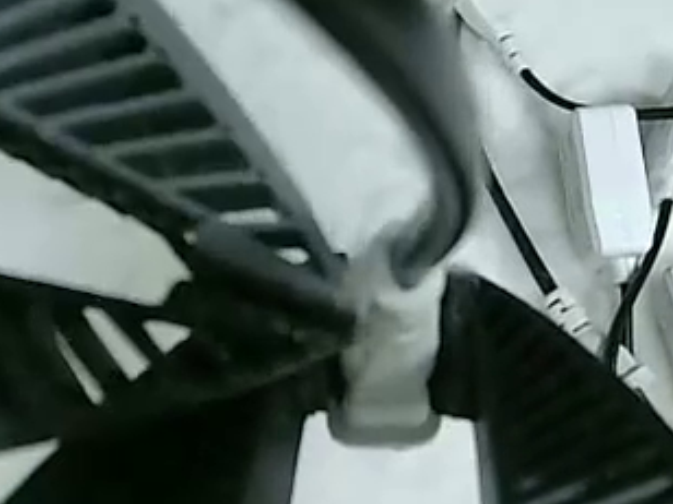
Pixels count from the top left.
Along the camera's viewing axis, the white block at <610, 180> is 12.2 inches out.
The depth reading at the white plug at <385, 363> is 5.0 inches.
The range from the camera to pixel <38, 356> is 3.5 inches.
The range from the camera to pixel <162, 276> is 12.0 inches.
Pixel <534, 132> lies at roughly 13.4 inches from the camera.
